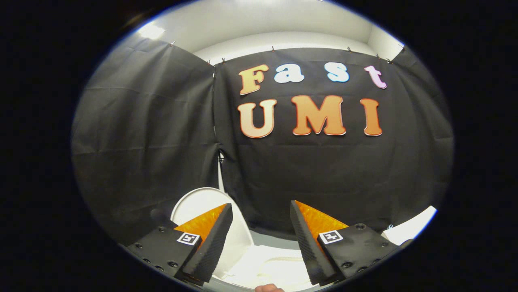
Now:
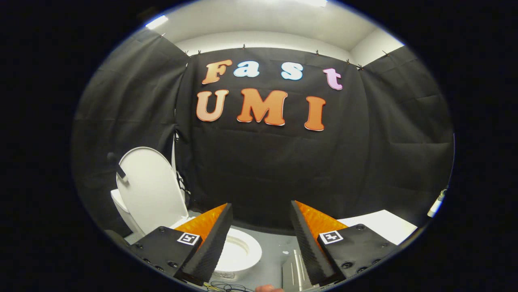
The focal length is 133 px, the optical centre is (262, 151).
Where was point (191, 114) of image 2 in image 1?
[234, 131]
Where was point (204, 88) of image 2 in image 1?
[244, 100]
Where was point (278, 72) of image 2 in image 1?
[324, 75]
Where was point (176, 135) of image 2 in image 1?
[221, 155]
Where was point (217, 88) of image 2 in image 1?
[261, 98]
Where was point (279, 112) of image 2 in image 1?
[338, 120]
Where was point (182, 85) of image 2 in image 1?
[215, 98]
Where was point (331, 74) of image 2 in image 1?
[372, 72]
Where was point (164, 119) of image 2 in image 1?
[204, 140]
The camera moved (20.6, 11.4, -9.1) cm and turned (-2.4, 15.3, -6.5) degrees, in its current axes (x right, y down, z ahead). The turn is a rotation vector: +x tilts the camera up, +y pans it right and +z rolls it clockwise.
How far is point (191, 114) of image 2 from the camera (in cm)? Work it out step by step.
Same point in image 1: (234, 131)
Lens distortion: too large to triangulate
Estimated depth ≈ 121.5 cm
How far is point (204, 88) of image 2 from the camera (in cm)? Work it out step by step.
Same point in image 1: (244, 100)
Lens distortion: too large to triangulate
Estimated depth ≈ 115.2 cm
